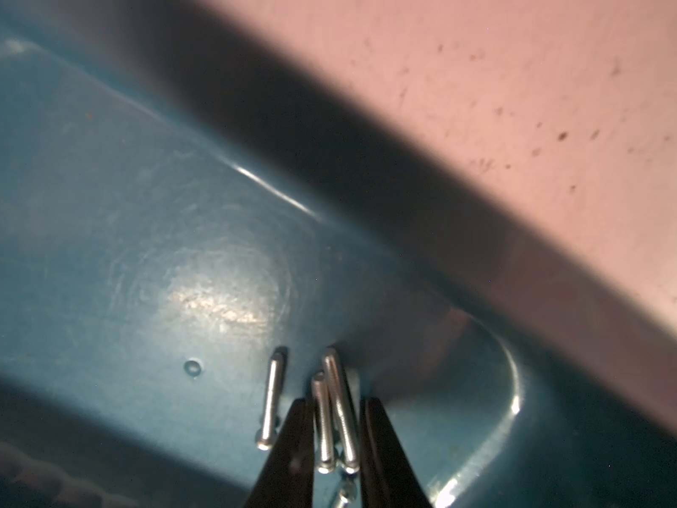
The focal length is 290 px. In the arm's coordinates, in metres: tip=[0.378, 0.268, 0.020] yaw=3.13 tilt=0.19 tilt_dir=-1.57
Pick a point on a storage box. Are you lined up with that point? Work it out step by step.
Storage box: at (125, 219)
Spot straight below the gripper: (347, 416)
Offset right in the image ~ -0.066 m
Offset up in the image ~ 0.060 m
Image right, in the arm's axes = (cos(yaw), sin(yaw)) = (cos(3.13), sin(3.13)) = (-1.000, 0.012)
Image up, in the arm's axes = (-sin(yaw), cos(yaw)) = (-0.012, -1.000)
Move = offset right * image right + offset up * image up = -0.066 * (-1.000, 0.012) + 0.060 * (-0.012, -1.000) = (0.065, -0.061) m
New position = tip + move = (0.378, 0.268) + (0.065, -0.061) = (0.443, 0.207) m
Distance to move = sqrt(0.065**2 + (-0.061)**2) = 0.089 m
Lined up (within 0.02 m)? 0.089 >= 0.02, so no
